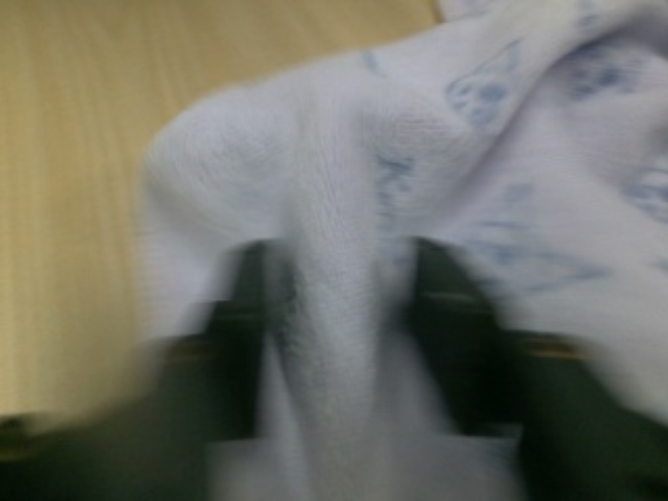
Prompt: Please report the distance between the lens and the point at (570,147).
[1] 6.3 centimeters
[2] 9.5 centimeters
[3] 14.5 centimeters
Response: 3

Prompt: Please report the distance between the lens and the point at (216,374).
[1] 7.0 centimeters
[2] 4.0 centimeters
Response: 1

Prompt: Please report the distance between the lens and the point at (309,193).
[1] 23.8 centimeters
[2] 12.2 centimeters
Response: 2

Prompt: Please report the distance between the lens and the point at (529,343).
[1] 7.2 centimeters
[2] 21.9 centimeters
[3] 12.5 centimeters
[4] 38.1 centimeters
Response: 1

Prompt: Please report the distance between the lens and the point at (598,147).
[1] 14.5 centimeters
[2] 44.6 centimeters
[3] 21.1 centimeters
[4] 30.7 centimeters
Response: 1

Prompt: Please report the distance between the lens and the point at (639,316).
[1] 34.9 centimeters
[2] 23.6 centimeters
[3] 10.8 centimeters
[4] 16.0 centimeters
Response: 3

